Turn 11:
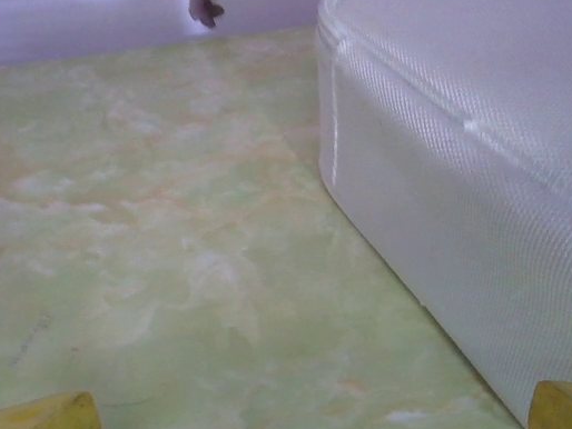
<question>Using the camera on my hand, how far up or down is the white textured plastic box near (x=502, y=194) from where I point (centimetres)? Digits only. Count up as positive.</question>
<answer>3.3</answer>
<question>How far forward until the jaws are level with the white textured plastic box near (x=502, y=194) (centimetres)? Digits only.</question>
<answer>4.4</answer>
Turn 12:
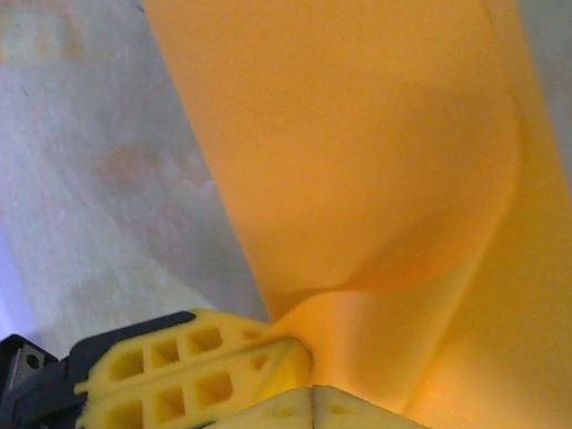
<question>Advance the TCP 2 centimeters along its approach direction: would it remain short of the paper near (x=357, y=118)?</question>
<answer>yes</answer>
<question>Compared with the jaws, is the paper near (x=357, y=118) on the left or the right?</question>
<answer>right</answer>
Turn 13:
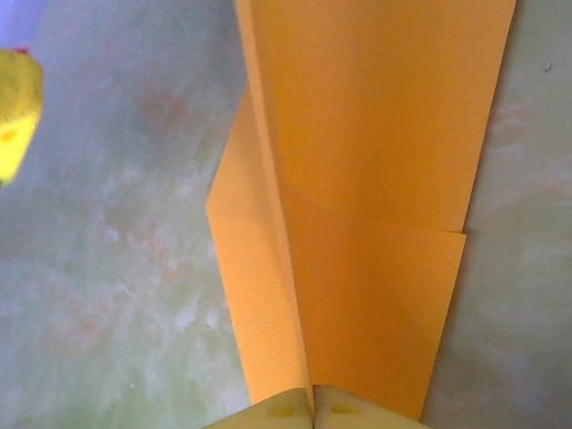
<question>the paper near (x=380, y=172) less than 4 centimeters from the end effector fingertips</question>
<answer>no</answer>
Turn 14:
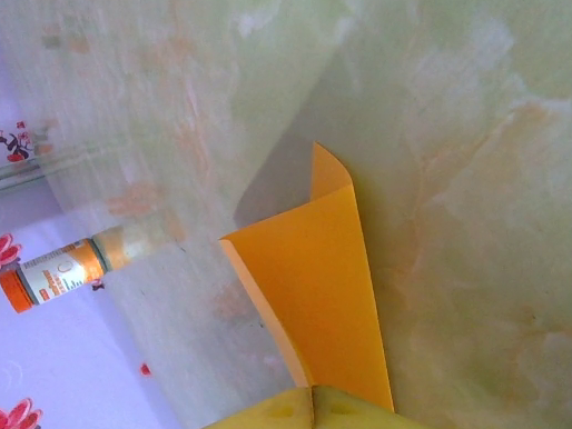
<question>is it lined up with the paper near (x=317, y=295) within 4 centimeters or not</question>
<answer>yes</answer>
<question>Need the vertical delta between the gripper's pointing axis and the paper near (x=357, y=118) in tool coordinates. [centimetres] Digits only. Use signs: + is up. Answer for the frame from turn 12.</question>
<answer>5.5</answer>
